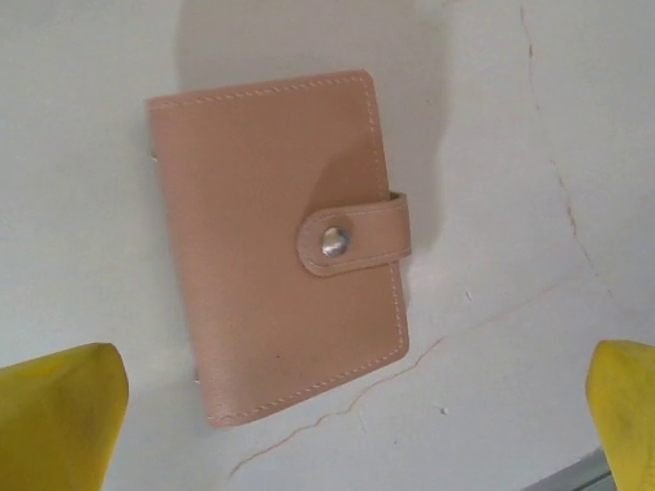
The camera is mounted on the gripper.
Please work out how wide the little strap at (x=354, y=235) is. Round it.
2 centimeters
Distance between the little strap at (x=354, y=235) and the table at (x=633, y=62) please
[A] 16 centimeters [B] 26 centimeters
A
From this vantage point, how far off is the little strap at (x=354, y=235)?
[A] 7 centimeters [B] 17 centimeters [C] 10 centimeters
B
Depth check: which is nearer the camera, the table at (x=633, y=62) or the card holder at (x=280, y=244)?
[A] the card holder [B] the table
A
